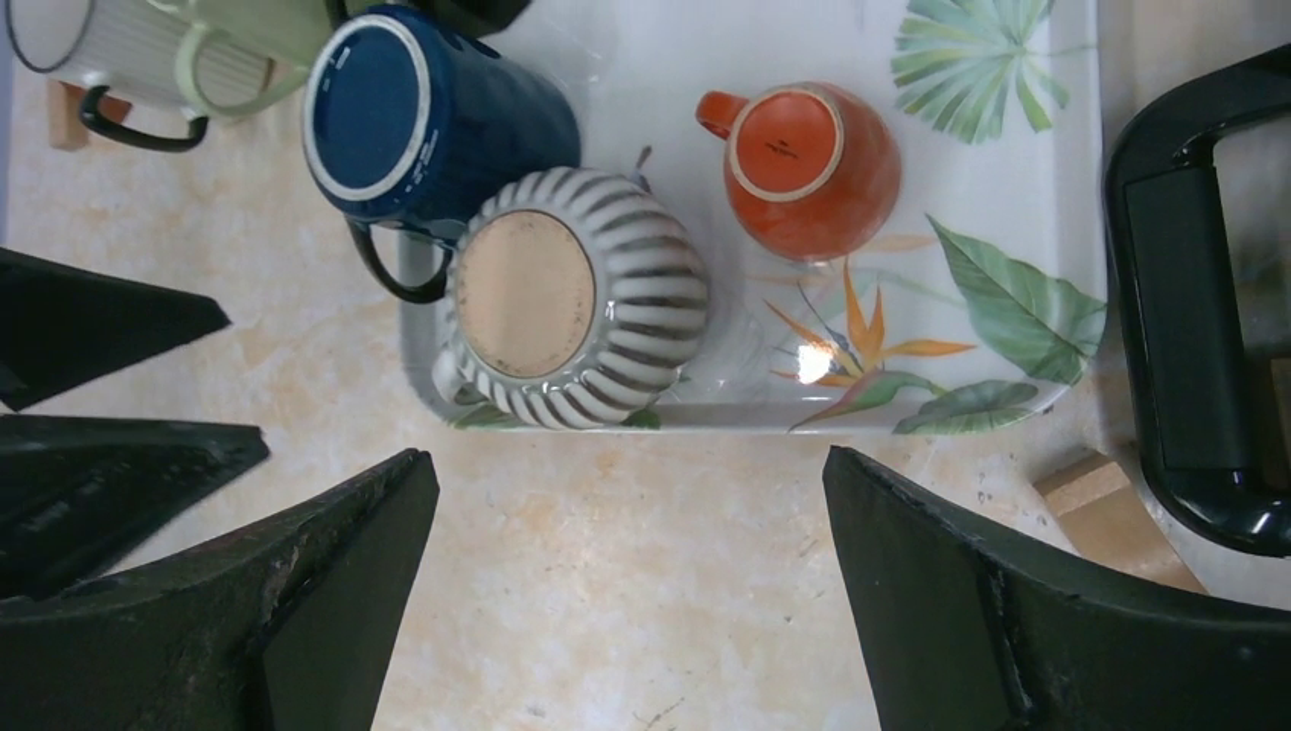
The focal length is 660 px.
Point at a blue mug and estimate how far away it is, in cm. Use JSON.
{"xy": [437, 122], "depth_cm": 23.8}
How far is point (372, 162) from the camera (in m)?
0.251
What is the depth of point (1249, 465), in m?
0.185
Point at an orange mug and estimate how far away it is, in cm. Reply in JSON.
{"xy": [813, 159], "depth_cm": 21.1}
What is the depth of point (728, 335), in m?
0.281
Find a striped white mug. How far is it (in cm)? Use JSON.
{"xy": [576, 297], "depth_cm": 22.2}
